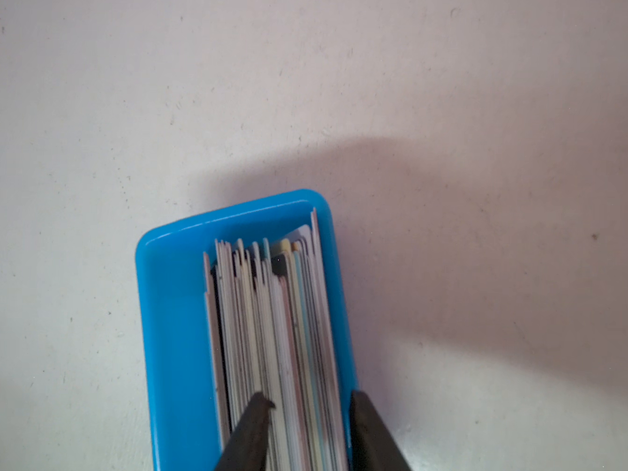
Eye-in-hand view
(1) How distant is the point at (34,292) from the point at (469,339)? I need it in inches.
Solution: I'd say 11.2 inches.
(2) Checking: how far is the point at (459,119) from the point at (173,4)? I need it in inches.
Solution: Roughly 7.5 inches in a straight line.
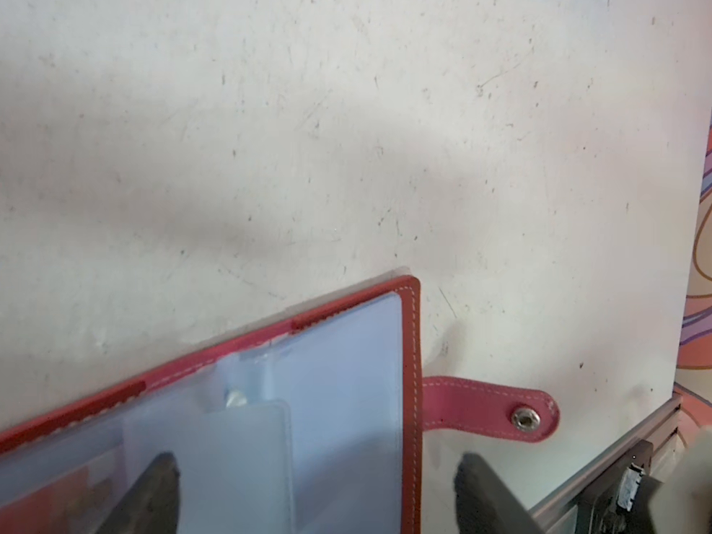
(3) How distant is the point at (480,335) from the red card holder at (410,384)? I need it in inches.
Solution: I'd say 2.5 inches.
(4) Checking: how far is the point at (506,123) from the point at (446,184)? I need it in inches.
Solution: Roughly 2.0 inches in a straight line.
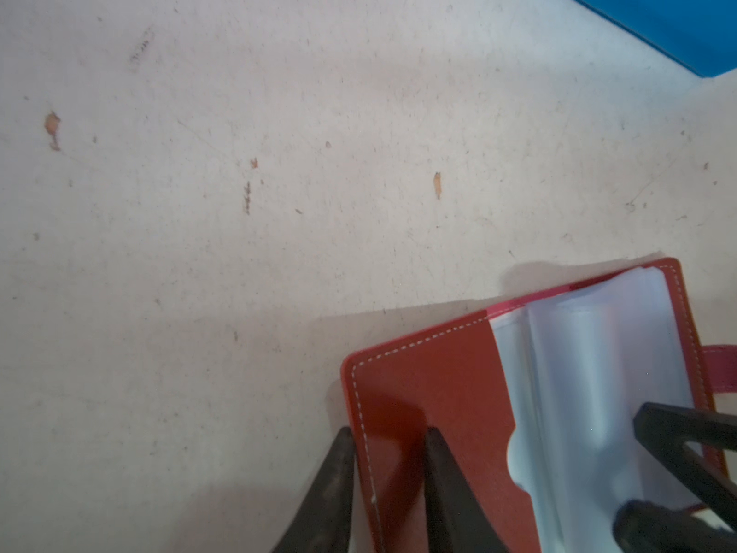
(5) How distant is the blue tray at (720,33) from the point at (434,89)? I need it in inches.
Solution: I'd say 5.1 inches.
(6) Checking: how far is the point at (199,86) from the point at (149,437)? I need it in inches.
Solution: Roughly 4.1 inches in a straight line.
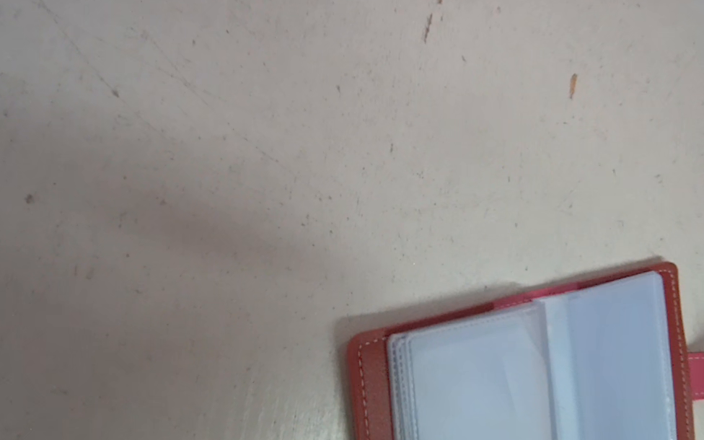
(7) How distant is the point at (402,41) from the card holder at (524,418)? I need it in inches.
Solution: I'd say 5.0 inches.
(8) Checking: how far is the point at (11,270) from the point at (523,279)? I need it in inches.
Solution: Roughly 6.2 inches in a straight line.
